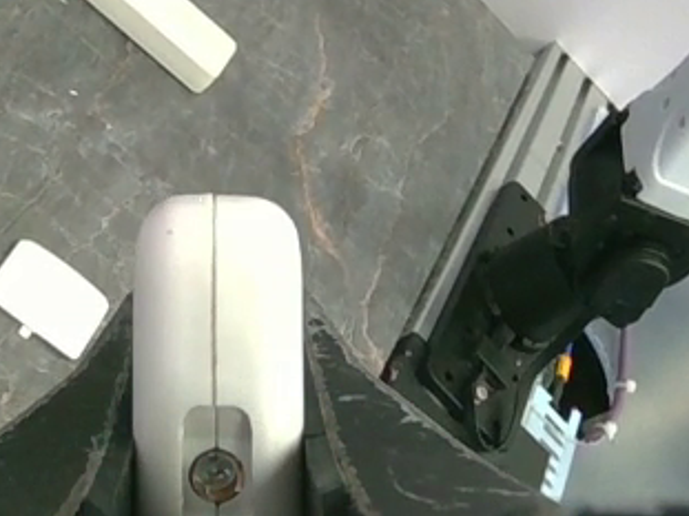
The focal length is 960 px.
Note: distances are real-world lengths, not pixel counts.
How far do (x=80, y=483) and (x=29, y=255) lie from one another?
0.348 m

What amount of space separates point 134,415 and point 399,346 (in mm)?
456

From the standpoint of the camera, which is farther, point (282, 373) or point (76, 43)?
point (76, 43)

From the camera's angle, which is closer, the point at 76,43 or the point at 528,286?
the point at 76,43

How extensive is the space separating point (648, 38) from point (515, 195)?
22.9cm

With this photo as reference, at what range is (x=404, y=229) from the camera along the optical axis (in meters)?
0.588

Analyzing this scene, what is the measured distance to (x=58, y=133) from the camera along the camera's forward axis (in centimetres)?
44.3

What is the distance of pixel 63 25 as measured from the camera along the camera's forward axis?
0.473 m

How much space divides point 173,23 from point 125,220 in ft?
0.387

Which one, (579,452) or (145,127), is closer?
(145,127)

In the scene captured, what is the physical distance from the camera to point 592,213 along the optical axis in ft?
1.699

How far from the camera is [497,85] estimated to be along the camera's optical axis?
737mm

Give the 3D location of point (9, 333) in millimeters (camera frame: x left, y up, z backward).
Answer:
(139, -31, -386)

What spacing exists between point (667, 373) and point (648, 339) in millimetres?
26

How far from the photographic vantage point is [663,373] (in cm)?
71.2

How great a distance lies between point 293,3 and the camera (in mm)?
612

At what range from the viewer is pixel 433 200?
0.618 m

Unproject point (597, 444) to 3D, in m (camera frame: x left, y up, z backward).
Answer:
(-0.153, -0.113, -0.621)

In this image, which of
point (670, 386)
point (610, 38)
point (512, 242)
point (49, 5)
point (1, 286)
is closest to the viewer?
point (1, 286)

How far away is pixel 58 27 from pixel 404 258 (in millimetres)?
240

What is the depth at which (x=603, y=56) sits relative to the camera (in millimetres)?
820

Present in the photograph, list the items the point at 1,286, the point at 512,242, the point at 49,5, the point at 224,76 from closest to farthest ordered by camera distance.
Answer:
1. the point at 1,286
2. the point at 49,5
3. the point at 224,76
4. the point at 512,242

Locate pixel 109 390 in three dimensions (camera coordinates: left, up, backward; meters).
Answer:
(0.025, -0.014, -0.099)
